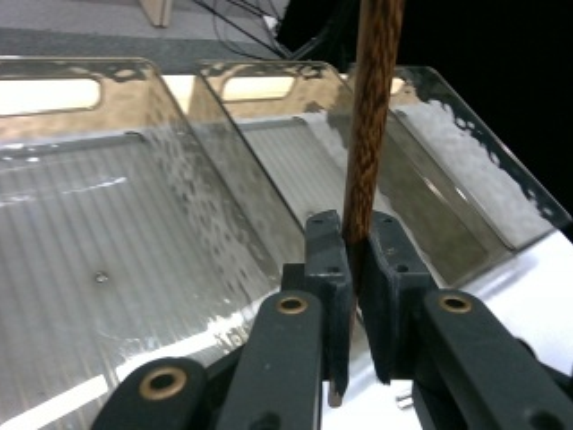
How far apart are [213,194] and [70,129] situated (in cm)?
14.4

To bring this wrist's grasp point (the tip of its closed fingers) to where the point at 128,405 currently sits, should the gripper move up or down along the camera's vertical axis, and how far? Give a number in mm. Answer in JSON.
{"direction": "down", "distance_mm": 19}

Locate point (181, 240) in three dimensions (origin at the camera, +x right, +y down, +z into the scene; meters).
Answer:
(-0.080, 0.020, 0.305)

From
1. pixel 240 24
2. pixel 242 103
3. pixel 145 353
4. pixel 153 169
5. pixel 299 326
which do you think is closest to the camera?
pixel 299 326

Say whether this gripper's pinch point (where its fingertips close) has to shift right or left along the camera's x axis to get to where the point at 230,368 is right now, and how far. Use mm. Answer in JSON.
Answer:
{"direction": "left", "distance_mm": 29}

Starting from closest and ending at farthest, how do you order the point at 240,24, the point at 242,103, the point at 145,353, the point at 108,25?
the point at 145,353, the point at 242,103, the point at 108,25, the point at 240,24

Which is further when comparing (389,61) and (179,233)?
(179,233)

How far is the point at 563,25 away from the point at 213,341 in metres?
0.817

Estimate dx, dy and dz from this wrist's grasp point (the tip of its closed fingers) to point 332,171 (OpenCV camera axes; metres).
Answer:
(0.032, -0.054, 0.311)

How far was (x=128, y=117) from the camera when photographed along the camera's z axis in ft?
1.106

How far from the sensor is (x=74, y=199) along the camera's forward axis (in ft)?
0.969

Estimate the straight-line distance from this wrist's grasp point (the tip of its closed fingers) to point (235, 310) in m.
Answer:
0.192

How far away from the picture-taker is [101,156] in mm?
327

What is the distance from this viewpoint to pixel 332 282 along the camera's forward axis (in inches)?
3.03

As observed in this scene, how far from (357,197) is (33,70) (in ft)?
0.917

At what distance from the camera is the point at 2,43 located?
3.891 feet

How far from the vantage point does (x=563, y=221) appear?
0.397 m

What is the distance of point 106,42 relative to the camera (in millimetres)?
1363

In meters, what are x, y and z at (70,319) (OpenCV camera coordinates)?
(-0.131, 0.064, 0.246)

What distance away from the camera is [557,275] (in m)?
0.455

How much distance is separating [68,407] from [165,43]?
1500 millimetres

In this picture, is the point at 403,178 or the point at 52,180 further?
the point at 403,178

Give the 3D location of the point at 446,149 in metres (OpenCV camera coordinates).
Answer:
(0.216, -0.088, 0.506)

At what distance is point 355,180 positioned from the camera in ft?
0.269

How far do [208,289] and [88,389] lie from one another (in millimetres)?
94

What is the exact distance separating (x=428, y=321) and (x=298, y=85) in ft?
1.254
